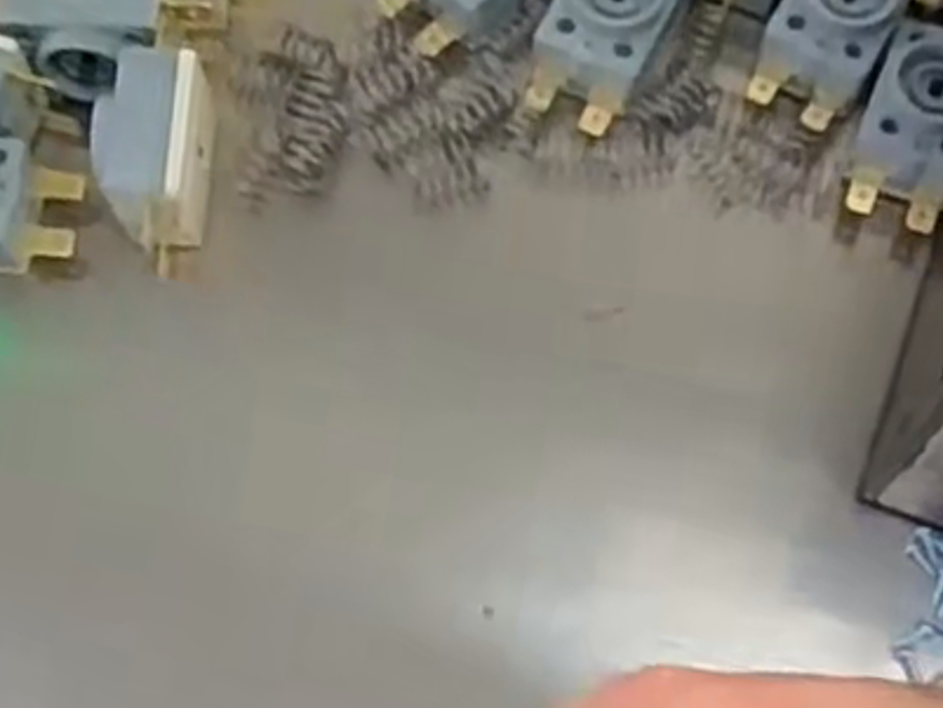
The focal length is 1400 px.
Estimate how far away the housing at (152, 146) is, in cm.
32.3
